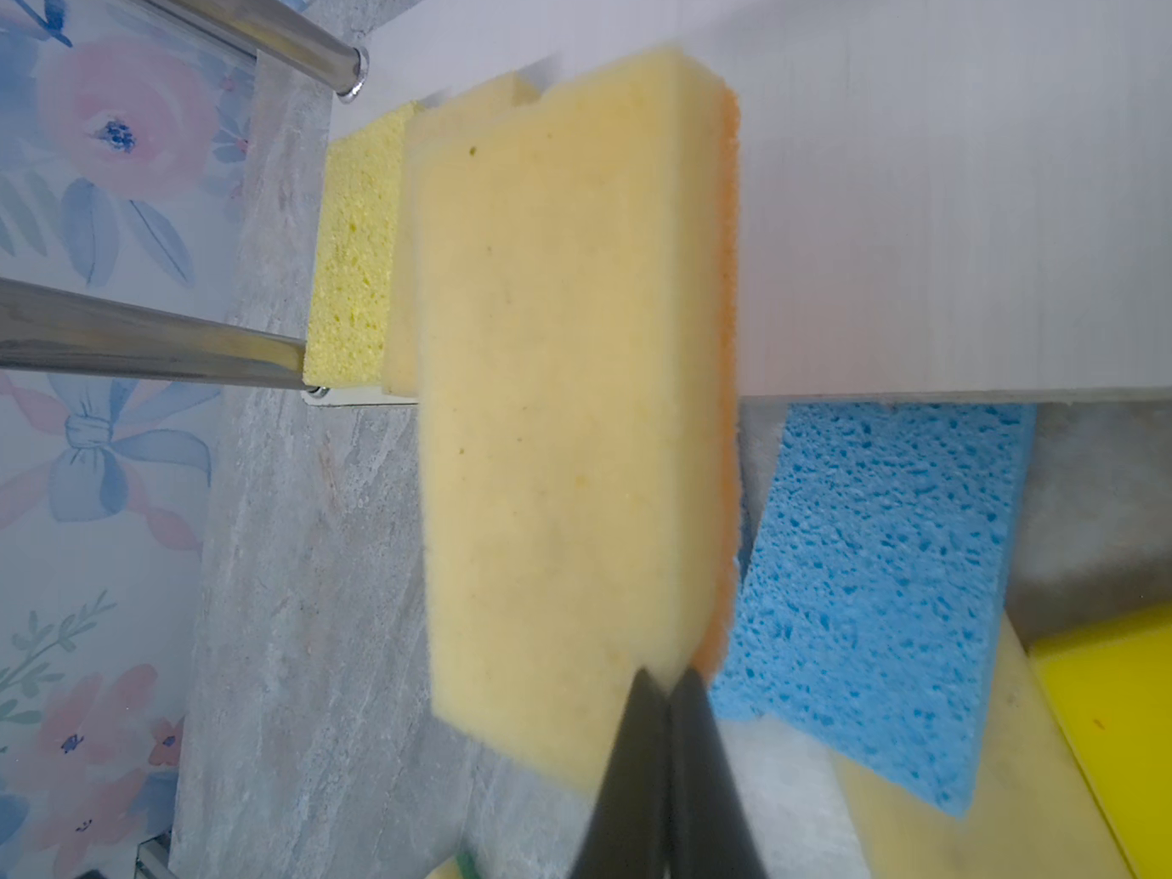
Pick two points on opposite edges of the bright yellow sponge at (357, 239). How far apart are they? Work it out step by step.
Actual span: about 12.2 cm
Opposite edges: (337, 386), (374, 121)
Span in the image = sqrt((374 - 337)^2 + (386 - 121)^2) = 268 px
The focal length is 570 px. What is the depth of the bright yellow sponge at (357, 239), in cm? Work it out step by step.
Depth = focal length * actual span / span in the image = 570 * 12.2 / 268 = 25.9 cm
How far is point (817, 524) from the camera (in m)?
0.19
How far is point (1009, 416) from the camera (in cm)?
16.7
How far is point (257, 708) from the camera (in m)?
0.42
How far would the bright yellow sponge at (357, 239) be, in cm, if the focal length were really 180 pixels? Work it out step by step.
Depth = focal length * actual span / span in the image = 180 * 12.2 / 268 = 8.2 cm
